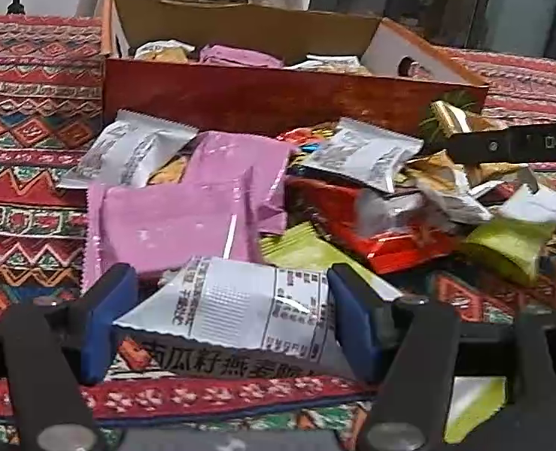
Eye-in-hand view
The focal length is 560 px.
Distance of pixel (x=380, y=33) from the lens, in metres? 0.636 m
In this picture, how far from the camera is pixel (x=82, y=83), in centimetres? 49.5 cm
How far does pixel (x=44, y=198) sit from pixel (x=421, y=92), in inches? 11.9 in
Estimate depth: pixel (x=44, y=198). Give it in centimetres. 33.1 cm
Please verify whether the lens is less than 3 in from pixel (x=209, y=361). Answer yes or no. No
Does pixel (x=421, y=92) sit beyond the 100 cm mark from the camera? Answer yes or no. No
